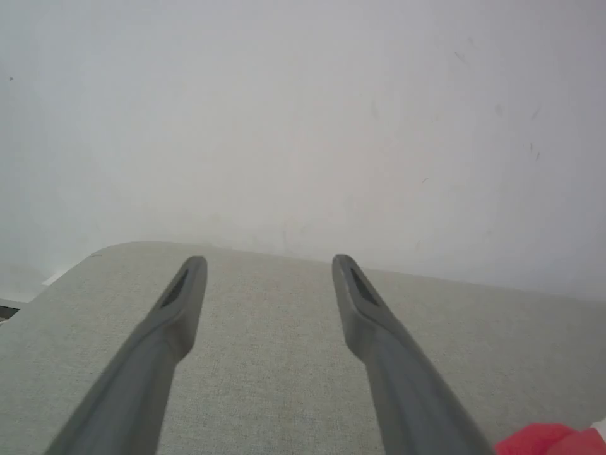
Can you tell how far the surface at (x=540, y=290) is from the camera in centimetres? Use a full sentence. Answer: Relative to the camera, the surface at (x=540, y=290) sits at a depth of 67.5 cm.
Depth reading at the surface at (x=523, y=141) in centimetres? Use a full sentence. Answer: From where the picture was taken, the surface at (x=523, y=141) is about 53.8 cm away.
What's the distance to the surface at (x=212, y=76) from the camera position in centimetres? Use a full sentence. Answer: The camera is separated from the surface at (x=212, y=76) by 49.7 cm.
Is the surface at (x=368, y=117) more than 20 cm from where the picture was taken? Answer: Yes
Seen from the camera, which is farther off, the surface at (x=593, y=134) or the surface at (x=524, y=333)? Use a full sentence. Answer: Between the surface at (x=593, y=134) and the surface at (x=524, y=333), the greater distance from the camera belongs to the surface at (x=593, y=134).
